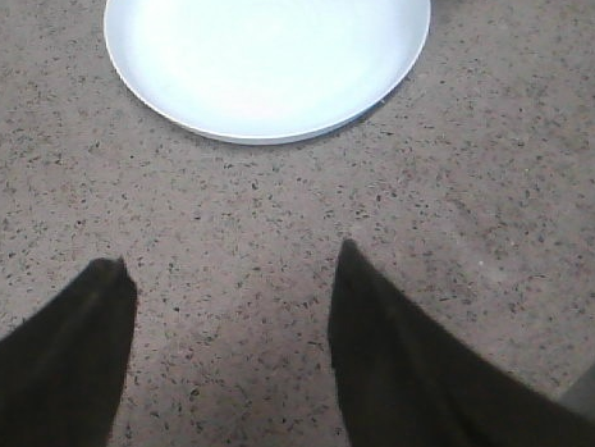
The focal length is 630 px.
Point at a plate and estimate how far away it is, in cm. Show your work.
Location: (266, 17)
Opposite edges: (104, 21), (429, 21)
Span in the image = 429 - 104 = 325 px
True span: about 18.2 cm
Distance = focal length * true span / span in the image = 630 * 18.2 / 325 = 35.3 cm
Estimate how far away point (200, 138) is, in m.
0.337
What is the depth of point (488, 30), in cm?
35.8
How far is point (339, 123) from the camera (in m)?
0.315
